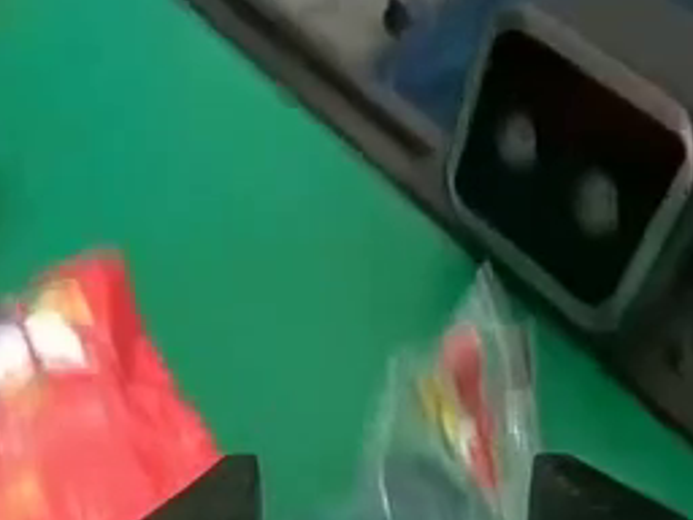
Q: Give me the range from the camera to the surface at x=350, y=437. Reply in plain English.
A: Estimated at 14.9 cm.
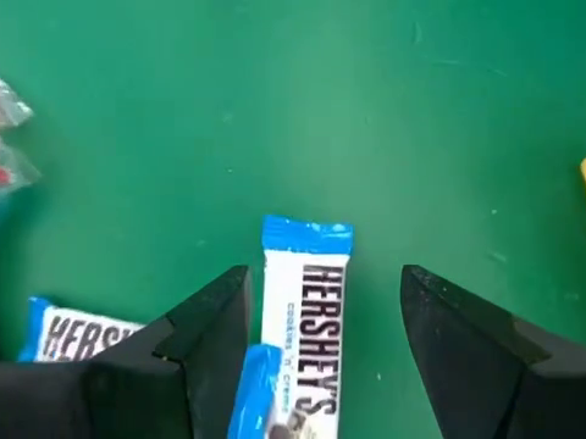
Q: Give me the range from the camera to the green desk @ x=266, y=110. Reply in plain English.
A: Estimated at 15.7 cm.
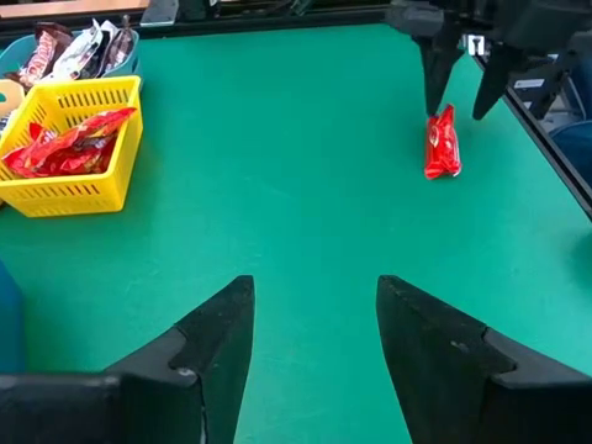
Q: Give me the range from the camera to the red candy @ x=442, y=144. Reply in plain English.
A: Estimated at 38.8 cm.
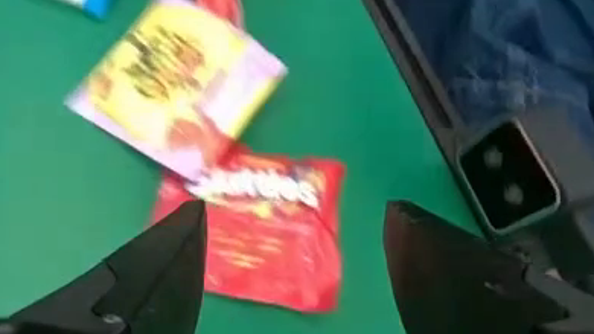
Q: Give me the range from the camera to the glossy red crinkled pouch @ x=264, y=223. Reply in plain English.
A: Estimated at 21.7 cm.
